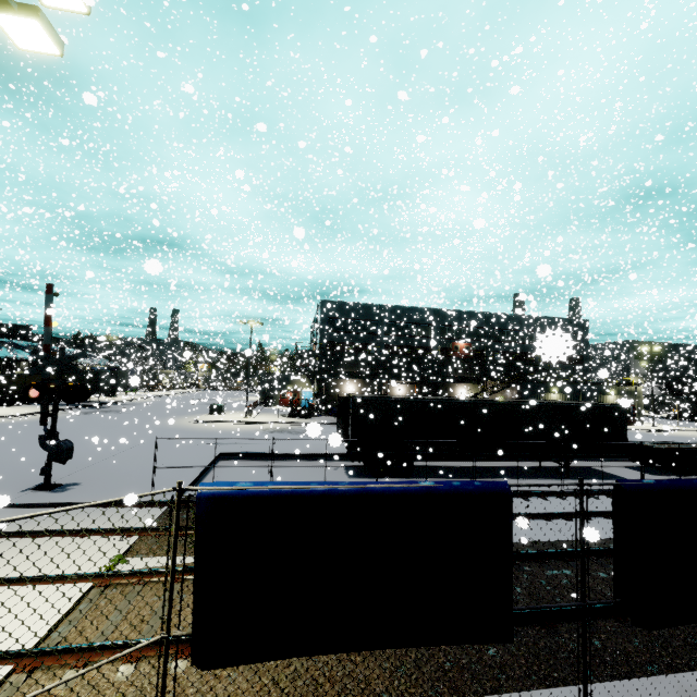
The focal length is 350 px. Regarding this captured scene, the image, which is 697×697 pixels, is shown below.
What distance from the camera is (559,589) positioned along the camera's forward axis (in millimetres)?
7523

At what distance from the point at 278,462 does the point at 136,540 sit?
428 inches

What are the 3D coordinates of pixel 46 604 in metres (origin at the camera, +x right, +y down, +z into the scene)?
(-5.55, 4.71, 6.40)

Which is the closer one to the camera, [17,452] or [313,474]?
[313,474]

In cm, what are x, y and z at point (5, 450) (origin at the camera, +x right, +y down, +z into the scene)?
(-1884, 560, 1917)

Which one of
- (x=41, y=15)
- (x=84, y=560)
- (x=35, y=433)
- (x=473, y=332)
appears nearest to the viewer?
(x=41, y=15)

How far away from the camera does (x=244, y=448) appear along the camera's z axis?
20938 mm

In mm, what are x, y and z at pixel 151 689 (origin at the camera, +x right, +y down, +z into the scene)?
(-2748, 4772, 4871)

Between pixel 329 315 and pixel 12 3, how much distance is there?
42004mm

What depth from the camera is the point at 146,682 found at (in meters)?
4.97

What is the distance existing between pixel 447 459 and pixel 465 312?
1277 inches

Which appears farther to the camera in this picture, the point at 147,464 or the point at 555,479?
the point at 555,479

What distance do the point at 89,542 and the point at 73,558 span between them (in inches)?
29.8

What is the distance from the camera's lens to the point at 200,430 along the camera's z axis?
2838 centimetres

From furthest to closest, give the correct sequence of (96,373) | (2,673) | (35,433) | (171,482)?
(96,373) > (35,433) > (171,482) > (2,673)

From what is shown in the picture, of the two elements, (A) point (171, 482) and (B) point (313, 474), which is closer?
(A) point (171, 482)

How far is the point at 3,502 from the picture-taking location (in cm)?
509

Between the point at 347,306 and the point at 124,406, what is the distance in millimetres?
31524

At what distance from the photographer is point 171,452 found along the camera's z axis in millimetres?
19047

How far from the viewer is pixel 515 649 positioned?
578 cm

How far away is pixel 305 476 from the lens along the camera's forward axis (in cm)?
1709

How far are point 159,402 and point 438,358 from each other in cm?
4210

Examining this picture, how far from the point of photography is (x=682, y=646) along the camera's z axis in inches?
238
